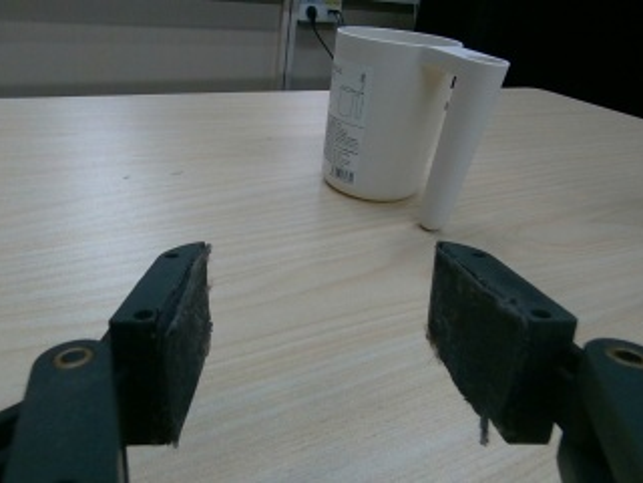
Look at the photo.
[request] To pick up the mug at (x=414, y=85), how wide is it across? (Unit: cm)
[reply] 9.0 centimetres
[request] Checking: how far is the mug at (x=414, y=85) from my camera right now? (Unit: cm)
[reply] 23.5 centimetres
